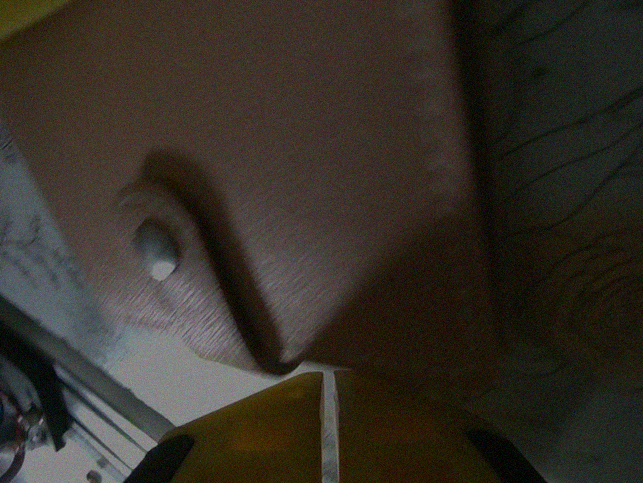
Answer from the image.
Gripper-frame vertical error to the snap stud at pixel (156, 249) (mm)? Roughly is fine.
up: 35

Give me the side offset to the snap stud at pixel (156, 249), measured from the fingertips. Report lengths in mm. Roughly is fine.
left: 36

